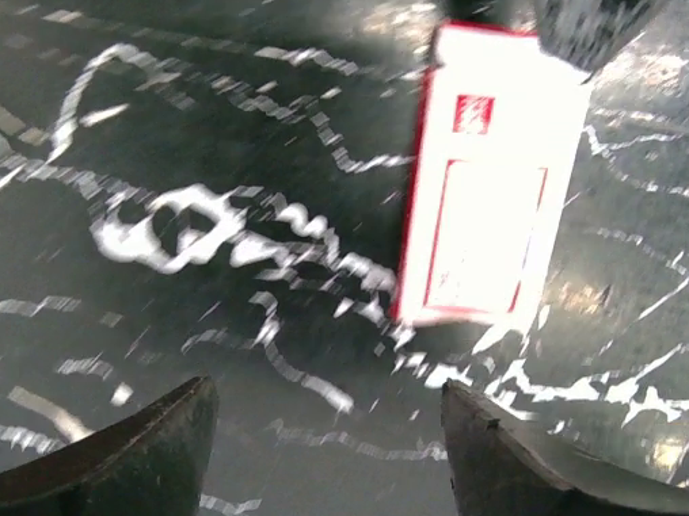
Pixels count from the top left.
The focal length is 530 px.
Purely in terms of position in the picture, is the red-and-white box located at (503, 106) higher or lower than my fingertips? Higher.
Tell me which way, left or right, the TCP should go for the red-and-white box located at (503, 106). Right.
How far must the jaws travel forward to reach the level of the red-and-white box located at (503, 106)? 4.2 cm.
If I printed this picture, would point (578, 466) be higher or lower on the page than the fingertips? Lower.
